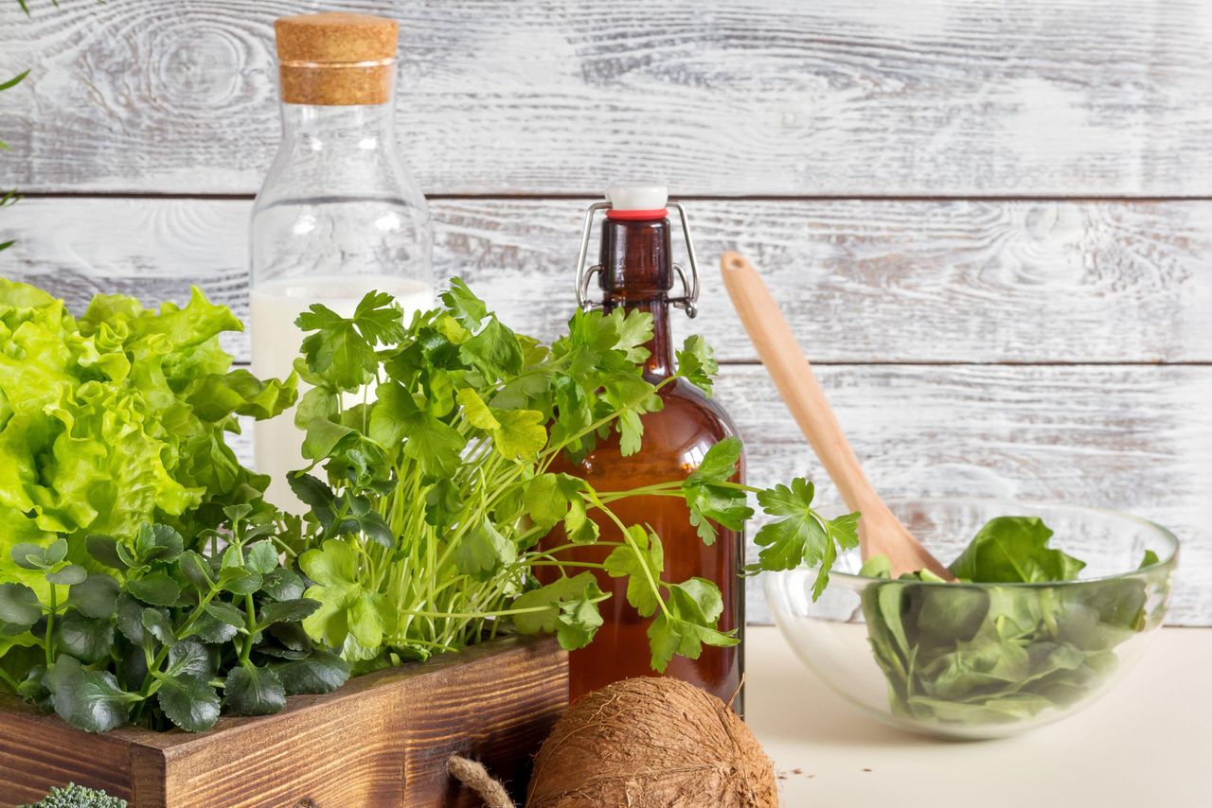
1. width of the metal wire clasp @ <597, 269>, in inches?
Something like 2.6 inches.
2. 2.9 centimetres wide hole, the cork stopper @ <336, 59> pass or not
No.
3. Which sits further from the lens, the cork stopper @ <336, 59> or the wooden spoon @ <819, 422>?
I think the wooden spoon.
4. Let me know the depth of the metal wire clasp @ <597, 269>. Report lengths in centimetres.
About 99.3 centimetres.
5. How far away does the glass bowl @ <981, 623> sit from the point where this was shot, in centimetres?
I'd estimate 97.9 centimetres.
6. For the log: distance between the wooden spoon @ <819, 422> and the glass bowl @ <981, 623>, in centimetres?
Just about 20.8 centimetres.
